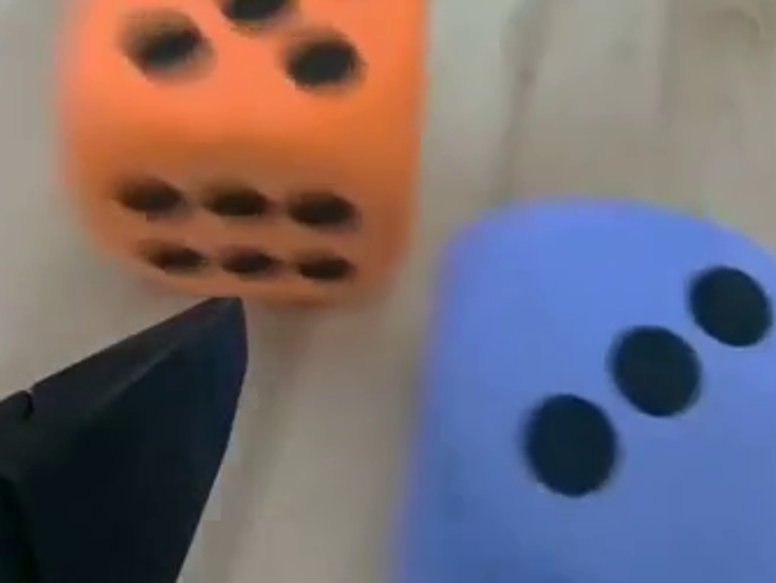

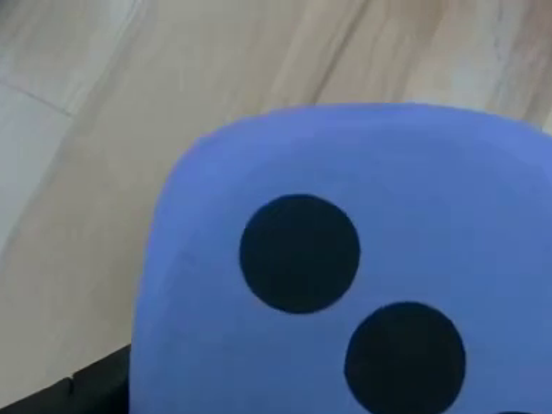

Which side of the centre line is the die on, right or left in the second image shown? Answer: Right.
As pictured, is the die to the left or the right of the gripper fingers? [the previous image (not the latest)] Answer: Left.
